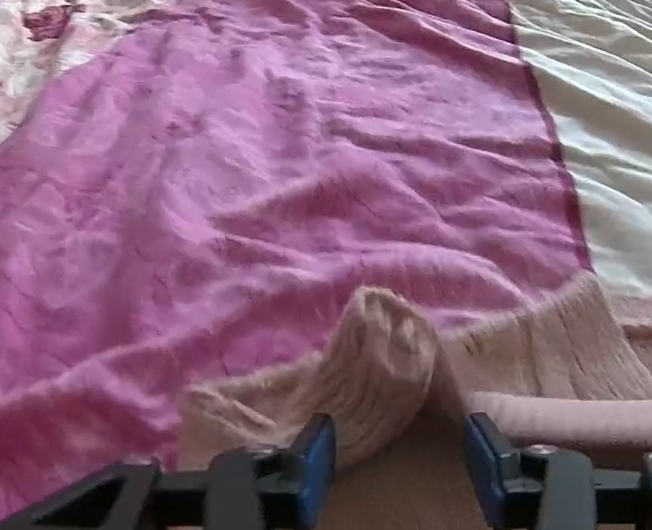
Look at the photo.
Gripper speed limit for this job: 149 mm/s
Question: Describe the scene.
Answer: A two-jawed gripper reaches in from the bottom of the view over a bunched piece of beige-pink fabric. Behind it lies a wrinkled pinkish-purple cloth with a darker edge. Pale fabric is visible on the right, and a floral print shows at the upper left.

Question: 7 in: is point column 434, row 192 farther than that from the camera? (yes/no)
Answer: yes

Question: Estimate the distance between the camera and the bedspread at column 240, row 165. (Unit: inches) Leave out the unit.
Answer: 13.5

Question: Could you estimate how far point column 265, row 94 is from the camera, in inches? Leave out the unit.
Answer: 16.6

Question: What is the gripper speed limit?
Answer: The gripper speed limit is 149 mm/s.

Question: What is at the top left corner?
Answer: Fabric with a floral print

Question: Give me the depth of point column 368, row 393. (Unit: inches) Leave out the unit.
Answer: 6.6

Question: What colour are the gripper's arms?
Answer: The gripper's arms are black.

